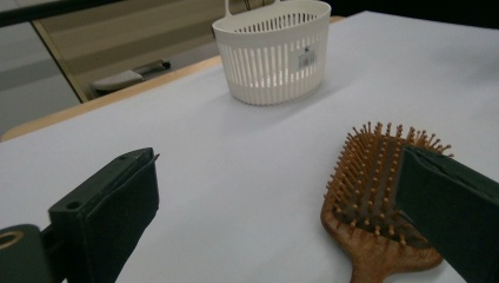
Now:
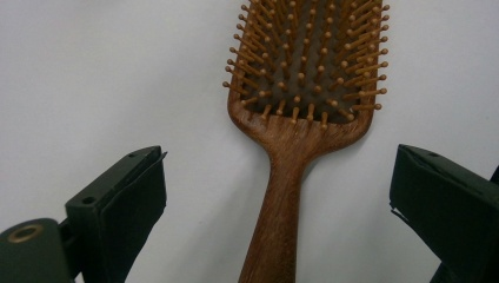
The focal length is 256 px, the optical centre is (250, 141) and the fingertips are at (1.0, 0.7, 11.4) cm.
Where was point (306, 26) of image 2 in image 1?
[390, 170]
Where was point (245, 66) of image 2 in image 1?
[340, 188]
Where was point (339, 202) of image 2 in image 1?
out of view
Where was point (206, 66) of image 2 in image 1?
[304, 185]
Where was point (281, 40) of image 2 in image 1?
[370, 176]
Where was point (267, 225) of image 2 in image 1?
out of view
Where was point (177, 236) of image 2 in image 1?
out of view
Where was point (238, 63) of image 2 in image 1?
[334, 184]
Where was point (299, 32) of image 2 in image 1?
[385, 173]
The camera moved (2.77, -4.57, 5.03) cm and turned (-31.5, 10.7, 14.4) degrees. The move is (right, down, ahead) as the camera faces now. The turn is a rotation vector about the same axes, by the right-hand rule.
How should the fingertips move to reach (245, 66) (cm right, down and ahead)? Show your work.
Match in image 1: (340, 188)
Lens distortion: small
Without the rotation = (340, 188) rotated by (31.5, -10.7, -14.4) degrees = (284, 25)
Shift in y = 25 - 66 = -41 px
Pixels from centre = 25 - 141 = -116 px
Depth = (focal length · move down - pixels from centre · move ahead) / shift = (256 · (-4.57) - (-116) · 5.03) / (-41) = (-1169.92 - (-583.48)) / (-41) = -586.44 / (-41) = 14.3 cm
Right of the camera = (x - centre x) · depth / focal length = (245 - 250) · 14.3 / 256 = -0.3 cm
Down from the camera = (y - centre y) · depth / focal length = (66 - 141) · 14.3 / 256 = -4.2 cm
Offset = (right, down, depth) - fingertips = (-0.3, -4.2, 14.3) - (1.0, 0.7, 11.4) = (-1.3, -4.9, 2.9) cm
Would the fingertips close on that exact spot? no
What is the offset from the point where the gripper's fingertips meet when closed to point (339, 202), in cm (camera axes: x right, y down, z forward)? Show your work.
Match in image 1: out of view, so can't triangulate
Depth by eye ≈ 14.0 cm
Right of the camera = (x - centre x) · depth / focal length = (339 - 250) · 14.0 / 256 = 4.9 cm
Down from the camera = (y - centre y) · depth / focal length = (202 - 141) · 14.0 / 256 = 3.3 cm
Offset = (right, down, depth) - fingertips = (4.9, 3.3, 14.0) - (1.0, 0.7, 11.4) = (3.9, 2.6, 2.6) cm
Would the fingertips close on that exact spot? no
